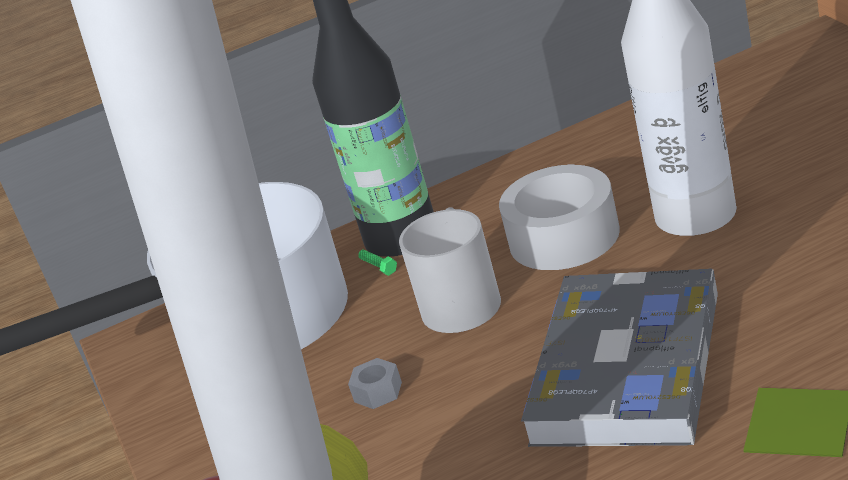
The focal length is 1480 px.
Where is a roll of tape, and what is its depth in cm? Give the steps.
Pixel: (563, 232)
Edges: (505, 231), (614, 203)
Span in the image = sqrt((614 - 505)^2 + (231 - 203)^2) = 113 px
Real span ≈ 10.4 cm
Distance from the camera = focal length * real span / span in the image = 1480 * 10.4 / 113 = 136.2 cm
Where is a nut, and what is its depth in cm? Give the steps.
Pixel: (375, 383)
Edges: (351, 392), (398, 374)
Span in the image = sqrt((398 - 351)^2 + (392 - 374)^2) = 50 px
Real span ≈ 4.2 cm
Distance from the camera = focal length * real span / span in the image = 1480 * 4.2 / 50 = 124.3 cm
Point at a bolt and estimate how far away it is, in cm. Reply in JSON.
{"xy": [379, 262], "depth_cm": 142.3}
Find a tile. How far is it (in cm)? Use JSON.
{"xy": [798, 422], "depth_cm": 111.0}
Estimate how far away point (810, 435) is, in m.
1.095
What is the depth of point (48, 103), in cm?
431.2
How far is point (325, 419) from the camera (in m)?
1.258
